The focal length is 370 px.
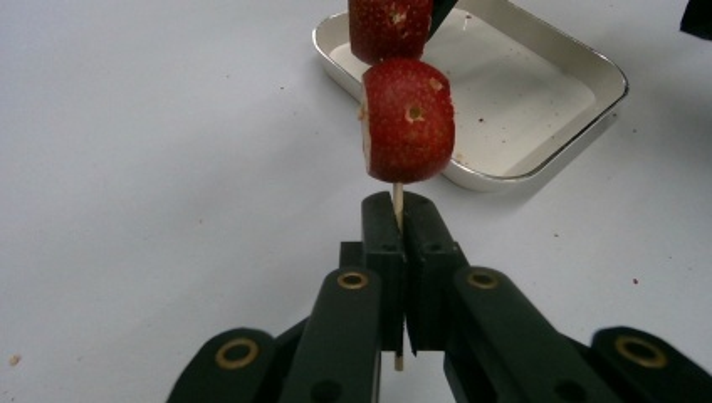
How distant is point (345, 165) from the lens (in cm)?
18.0

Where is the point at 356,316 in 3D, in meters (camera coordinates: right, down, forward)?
(0.000, 0.019, 0.062)

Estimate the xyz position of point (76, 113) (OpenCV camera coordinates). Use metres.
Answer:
(-0.141, -0.045, 0.182)

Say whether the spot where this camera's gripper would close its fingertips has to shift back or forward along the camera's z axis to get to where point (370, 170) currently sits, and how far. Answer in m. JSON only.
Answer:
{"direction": "back", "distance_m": 0.023}

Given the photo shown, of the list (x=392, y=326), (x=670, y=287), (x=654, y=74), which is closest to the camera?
(x=392, y=326)

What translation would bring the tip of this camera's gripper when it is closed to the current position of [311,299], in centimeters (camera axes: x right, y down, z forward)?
(-2.7, 3.0, 2.7)

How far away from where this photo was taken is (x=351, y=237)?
0.516 feet

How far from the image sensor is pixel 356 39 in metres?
0.096

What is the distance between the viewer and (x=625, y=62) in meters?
0.262

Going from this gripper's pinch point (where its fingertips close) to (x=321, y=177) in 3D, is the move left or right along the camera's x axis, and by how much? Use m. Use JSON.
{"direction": "left", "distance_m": 0.026}

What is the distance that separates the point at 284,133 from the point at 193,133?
4.5 cm

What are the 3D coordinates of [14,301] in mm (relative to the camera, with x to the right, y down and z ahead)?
(-122, 36, 130)

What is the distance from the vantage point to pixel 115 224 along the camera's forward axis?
0.150 m

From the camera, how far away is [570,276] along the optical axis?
158 millimetres

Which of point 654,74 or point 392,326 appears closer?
point 392,326

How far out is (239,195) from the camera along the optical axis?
0.164 meters

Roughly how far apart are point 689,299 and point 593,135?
0.099 metres

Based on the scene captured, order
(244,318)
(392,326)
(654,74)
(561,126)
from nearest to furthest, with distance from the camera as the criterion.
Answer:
(392,326)
(244,318)
(561,126)
(654,74)

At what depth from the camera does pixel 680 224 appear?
0.181 metres

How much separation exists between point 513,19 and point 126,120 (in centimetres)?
25.3

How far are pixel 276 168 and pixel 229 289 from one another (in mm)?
62

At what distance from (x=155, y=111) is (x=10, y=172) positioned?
2.56 inches

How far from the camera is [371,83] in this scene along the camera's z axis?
0.278 feet

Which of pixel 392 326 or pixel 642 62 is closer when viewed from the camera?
pixel 392 326

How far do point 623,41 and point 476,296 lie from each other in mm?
316

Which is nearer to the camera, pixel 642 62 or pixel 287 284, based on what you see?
pixel 287 284

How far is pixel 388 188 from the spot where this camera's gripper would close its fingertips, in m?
0.062
